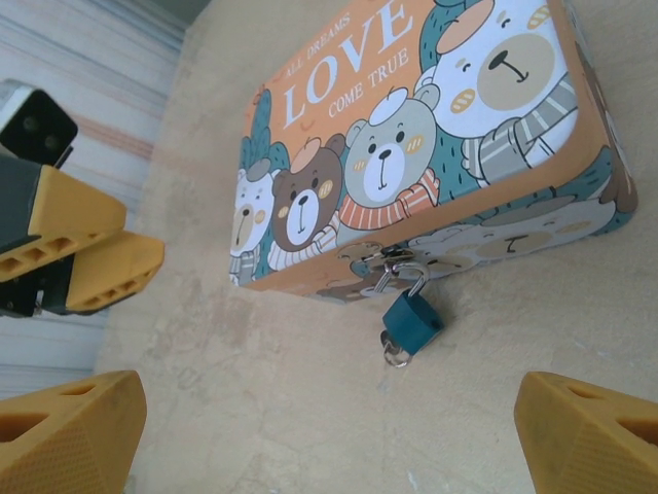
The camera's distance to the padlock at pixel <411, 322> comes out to 18.7 cm.
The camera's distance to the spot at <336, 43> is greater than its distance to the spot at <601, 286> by 4.6 cm.
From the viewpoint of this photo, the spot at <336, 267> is 18.3 cm away.
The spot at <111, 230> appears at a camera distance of 19.8 cm.
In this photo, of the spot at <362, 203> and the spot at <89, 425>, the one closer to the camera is the spot at <89, 425>.
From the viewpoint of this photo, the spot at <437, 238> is 15.3 cm away.
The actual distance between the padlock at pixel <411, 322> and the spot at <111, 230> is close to 15.2 cm.
